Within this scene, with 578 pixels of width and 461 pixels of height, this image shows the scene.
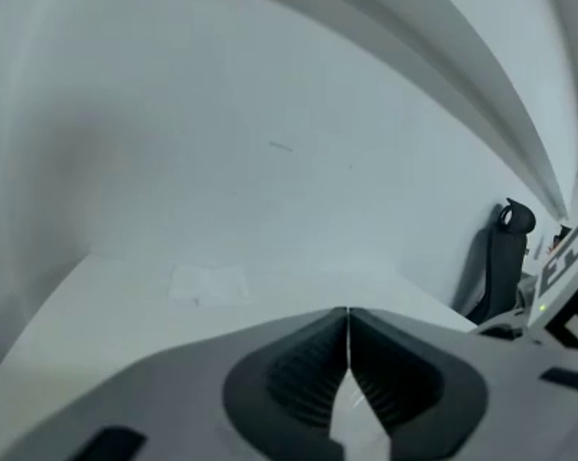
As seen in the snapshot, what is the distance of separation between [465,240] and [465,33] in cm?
79.4

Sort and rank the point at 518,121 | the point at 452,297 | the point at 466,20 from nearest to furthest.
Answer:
the point at 466,20
the point at 518,121
the point at 452,297

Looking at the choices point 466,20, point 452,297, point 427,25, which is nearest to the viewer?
point 466,20

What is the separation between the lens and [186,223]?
41.8cm

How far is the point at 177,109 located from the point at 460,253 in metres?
1.072

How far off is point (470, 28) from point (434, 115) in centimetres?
26.6

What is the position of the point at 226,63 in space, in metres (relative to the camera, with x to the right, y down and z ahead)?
(-0.130, -0.290, 0.333)

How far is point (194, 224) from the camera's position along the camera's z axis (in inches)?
16.71

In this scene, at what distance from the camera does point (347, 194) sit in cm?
49.2

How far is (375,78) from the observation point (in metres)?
0.401

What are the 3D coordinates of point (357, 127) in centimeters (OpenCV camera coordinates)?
(14.6, -23.5, 43.7)

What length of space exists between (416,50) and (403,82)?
115 mm

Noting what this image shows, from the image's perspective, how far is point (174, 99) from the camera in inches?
13.25

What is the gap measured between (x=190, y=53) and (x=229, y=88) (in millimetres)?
95

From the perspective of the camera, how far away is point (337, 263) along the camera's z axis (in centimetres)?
55.3

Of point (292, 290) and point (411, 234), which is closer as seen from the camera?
point (292, 290)

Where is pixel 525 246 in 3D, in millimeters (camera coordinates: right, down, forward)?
(1313, 144, 773)

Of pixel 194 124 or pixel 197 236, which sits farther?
pixel 197 236

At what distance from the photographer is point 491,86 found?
41.3 cm

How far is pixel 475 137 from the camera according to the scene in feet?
1.818

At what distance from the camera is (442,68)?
0.425 m

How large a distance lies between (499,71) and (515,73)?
11.5 centimetres

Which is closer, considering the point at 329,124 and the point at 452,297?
the point at 329,124
